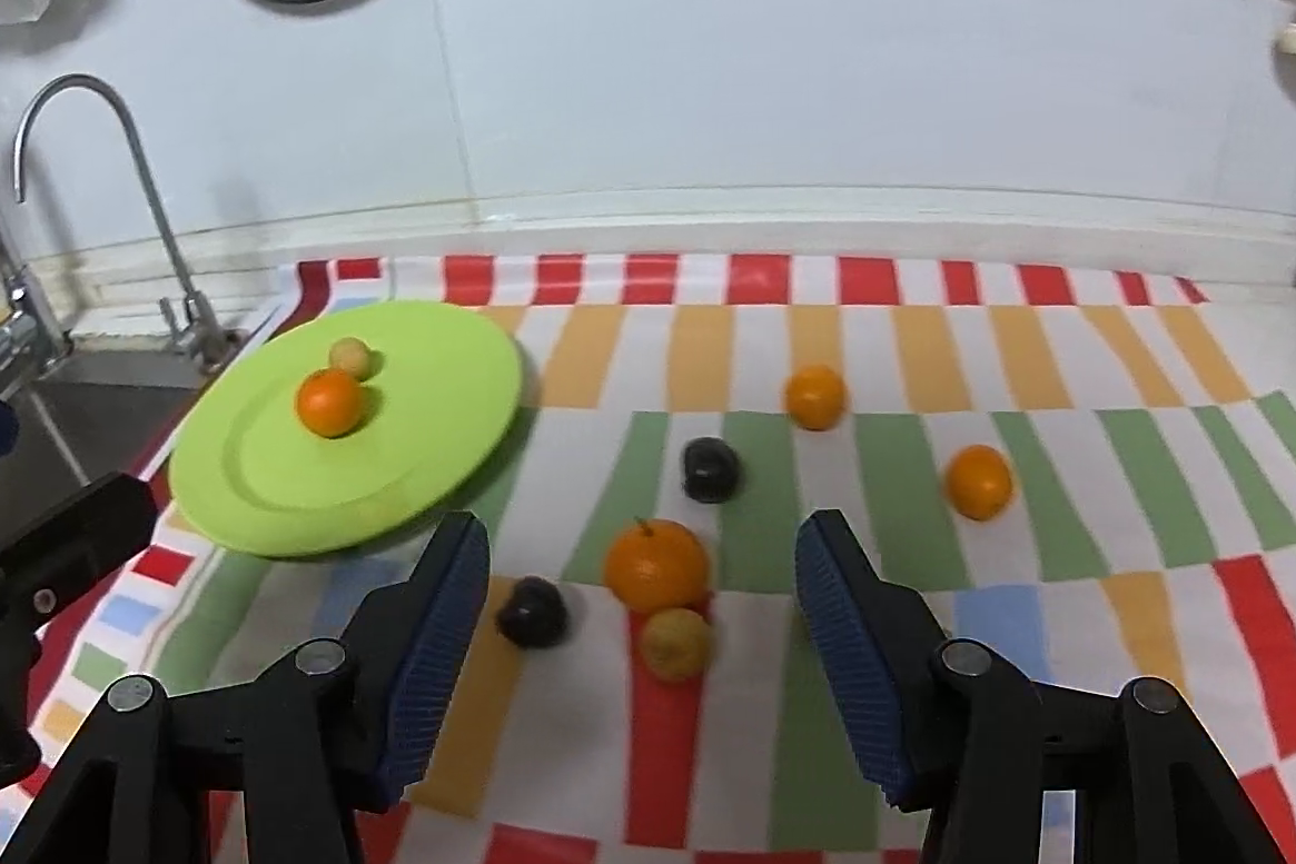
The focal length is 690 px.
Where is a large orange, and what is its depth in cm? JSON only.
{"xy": [660, 566], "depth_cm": 24.4}
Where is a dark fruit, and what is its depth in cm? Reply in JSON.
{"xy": [535, 622], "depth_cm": 24.0}
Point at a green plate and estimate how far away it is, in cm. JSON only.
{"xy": [276, 490], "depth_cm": 32.4}
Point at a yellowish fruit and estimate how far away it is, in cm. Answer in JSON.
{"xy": [678, 636], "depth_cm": 22.6}
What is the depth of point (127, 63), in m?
0.429
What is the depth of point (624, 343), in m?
0.422
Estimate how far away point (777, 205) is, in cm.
45.7
